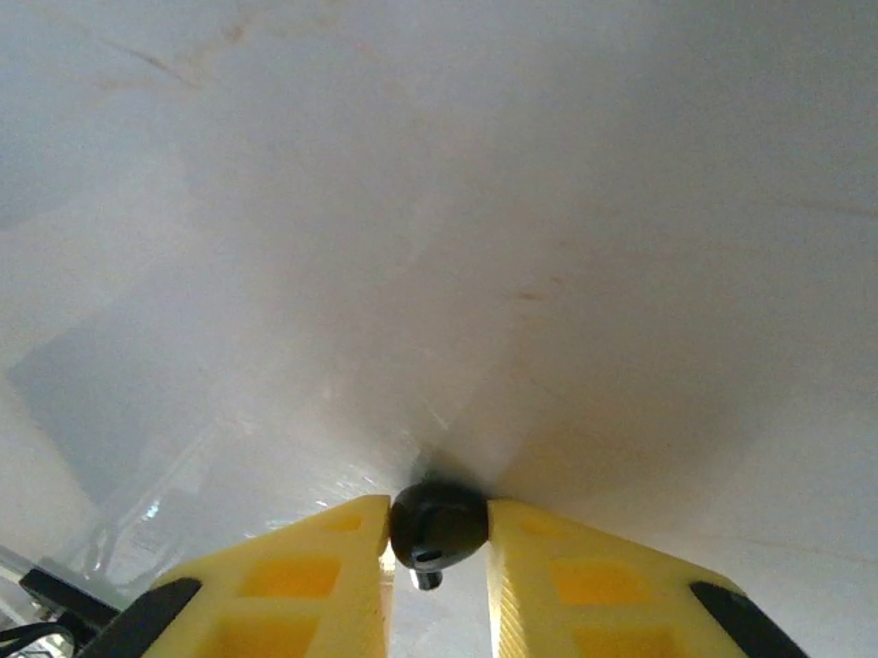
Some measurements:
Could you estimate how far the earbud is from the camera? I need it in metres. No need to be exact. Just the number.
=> 0.08
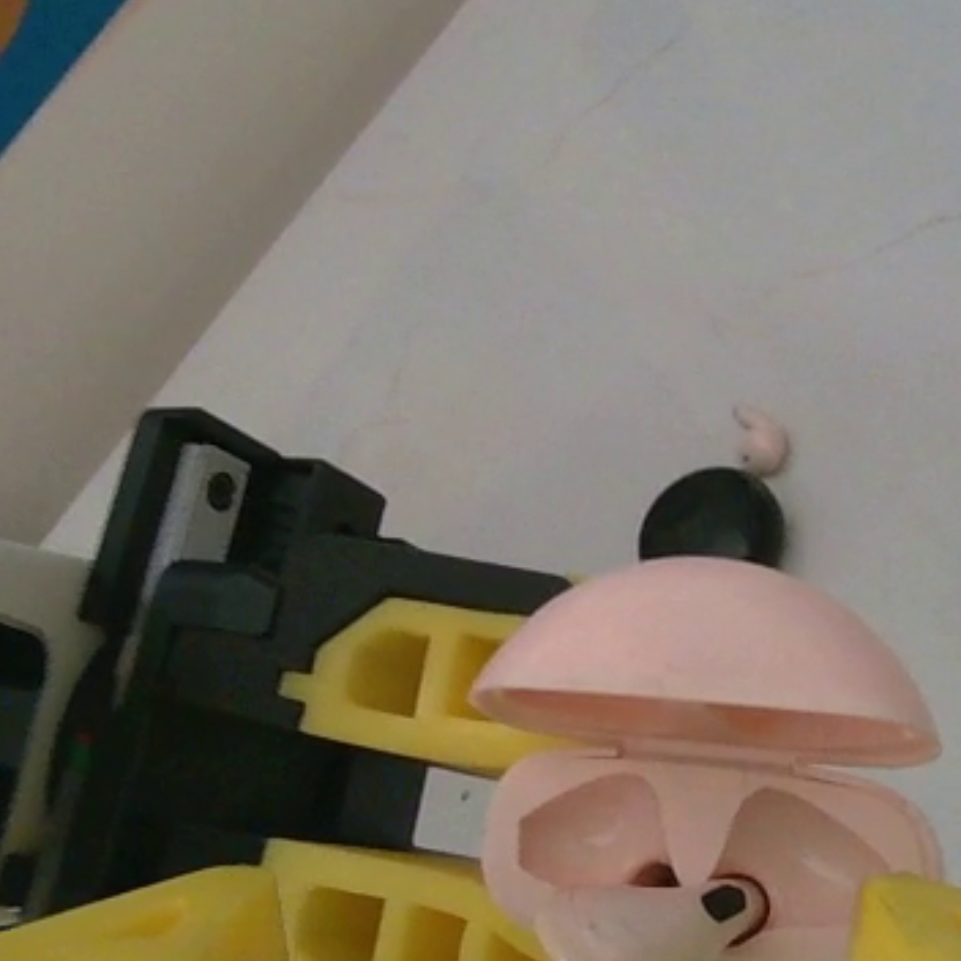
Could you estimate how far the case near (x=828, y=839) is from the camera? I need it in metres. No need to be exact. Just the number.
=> 0.11
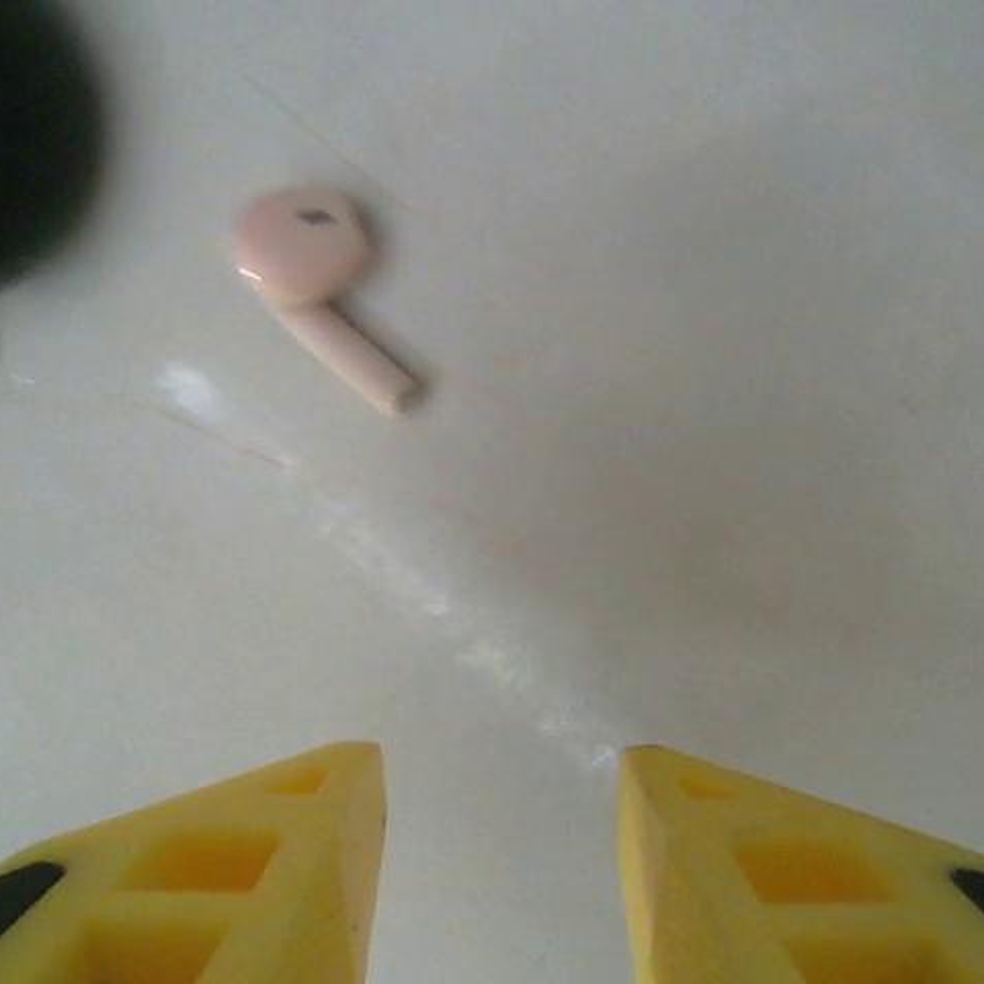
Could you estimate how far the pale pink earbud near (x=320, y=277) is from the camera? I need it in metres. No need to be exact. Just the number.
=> 0.11
